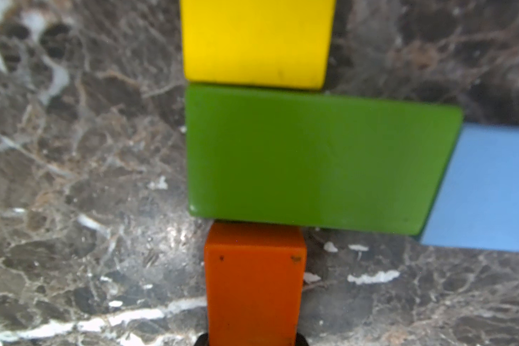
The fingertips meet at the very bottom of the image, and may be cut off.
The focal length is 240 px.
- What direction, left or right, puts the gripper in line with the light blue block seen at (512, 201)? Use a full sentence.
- In this image, the light blue block seen at (512, 201) sits on the gripper's right.
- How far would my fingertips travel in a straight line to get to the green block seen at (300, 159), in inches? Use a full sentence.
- From the fingertips, the distance to the green block seen at (300, 159) comes to 2.9 inches.
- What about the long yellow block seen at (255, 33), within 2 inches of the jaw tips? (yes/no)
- no
